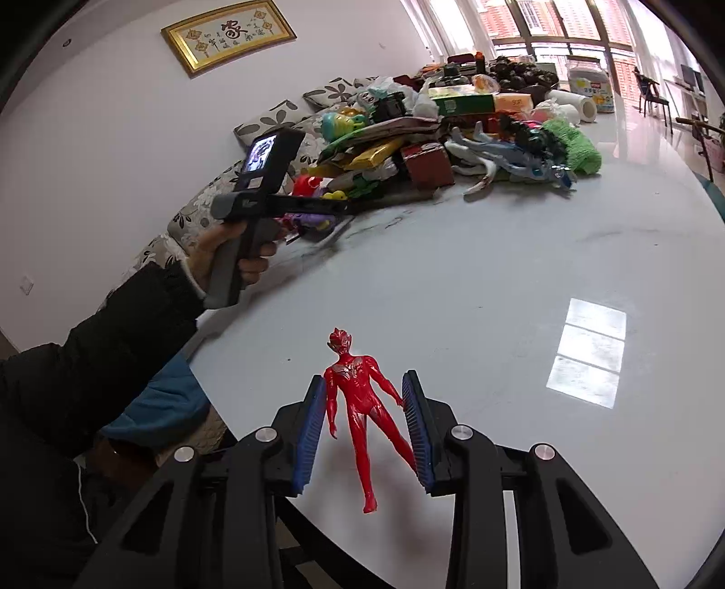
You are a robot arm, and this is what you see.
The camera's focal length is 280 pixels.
how far behind pixel (381, 229), depth-wise, is pixel (169, 153)? Give it in cm. Just the number.
Answer: 80.2
Roughly how far is pixel (571, 218) from pixel (360, 272) in the actual scene? Give it in cm. Just the number.
Answer: 19.9
What's the depth of pixel (380, 100) in this frame? Give it in cm. Just the number.
Answer: 28.5
